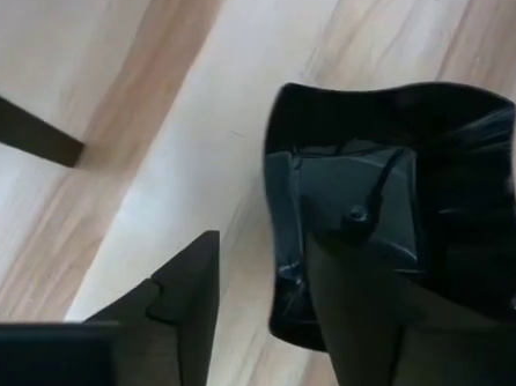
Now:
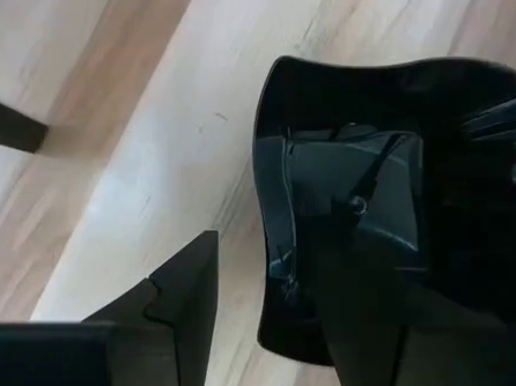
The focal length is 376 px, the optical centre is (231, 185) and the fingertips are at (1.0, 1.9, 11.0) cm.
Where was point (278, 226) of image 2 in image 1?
[285, 234]
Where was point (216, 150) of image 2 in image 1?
[232, 164]
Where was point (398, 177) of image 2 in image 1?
[397, 187]
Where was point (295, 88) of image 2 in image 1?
[299, 111]
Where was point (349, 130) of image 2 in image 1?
[353, 144]
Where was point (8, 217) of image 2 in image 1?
[48, 223]
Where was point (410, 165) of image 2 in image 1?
[407, 177]
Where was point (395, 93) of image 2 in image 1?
[390, 112]
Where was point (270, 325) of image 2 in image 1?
[278, 321]
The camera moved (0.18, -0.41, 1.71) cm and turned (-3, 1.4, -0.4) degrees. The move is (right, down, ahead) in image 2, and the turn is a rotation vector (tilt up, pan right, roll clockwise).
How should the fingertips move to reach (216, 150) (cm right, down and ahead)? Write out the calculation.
Match in image 1: (232, 164)
Lens distortion: small
Corrected for the turn = (232, 164) rotated by (3, -1.4, 0.4) degrees = (223, 144)
Shift in x = 223 - 216 = 7 px, too small to triangulate
Depth by eye ≈ 13.9 cm
Right of the camera = (x - centre x) × depth / focal length = (216 - 231) × 13.9 / 376 = -0.6 cm
Down from the camera = (y - centre y) × depth / focal length = (150 - 185) × 13.9 / 376 = -1.3 cm
From the fingertips = (right, down, depth) - fingertips = (-0.6, -1.3, 13.9) - (1.0, 1.9, 11.0) = (-1.6, -3.2, 2.9) cm
Would closing now pinch that exact spot? no
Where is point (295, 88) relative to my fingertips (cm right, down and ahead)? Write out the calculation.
Match in image 1: (299, 111)
Lens distortion: small
Corrected for the turn = (299, 111) rotated by (3, -1.4, 0.4) degrees = (291, 91)
Shift in x = 291 - 295 = -4 px, too small to triangulate
Depth by eye ≈ 10.7 cm
Right of the camera = (x - centre x) × depth / focal length = (295 - 231) × 10.7 / 376 = 1.8 cm
Down from the camera = (y - centre y) × depth / focal length = (88 - 185) × 10.7 / 376 = -2.8 cm
From the fingertips = (right, down, depth) - fingertips = (1.8, -2.8, 10.7) - (1.0, 1.9, 11.0) = (0.8, -4.7, -0.3) cm
Would closing now pinch that exact spot? no
